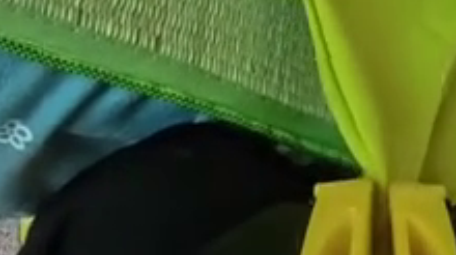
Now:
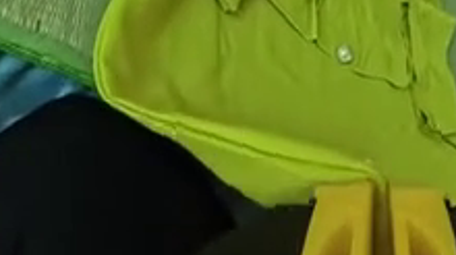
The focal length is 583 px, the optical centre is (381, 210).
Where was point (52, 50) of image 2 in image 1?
[175, 79]
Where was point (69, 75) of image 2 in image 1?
[200, 106]
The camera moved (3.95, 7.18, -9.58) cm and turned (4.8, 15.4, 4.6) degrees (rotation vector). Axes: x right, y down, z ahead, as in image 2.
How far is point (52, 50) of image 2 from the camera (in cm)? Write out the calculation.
Match in image 1: (175, 79)
Lens distortion: too large to triangulate
Depth by eye ≈ 33.9 cm
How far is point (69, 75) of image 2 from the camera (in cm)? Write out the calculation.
Match in image 1: (200, 106)
Lens distortion: too large to triangulate
Depth by eye ≈ 35.5 cm
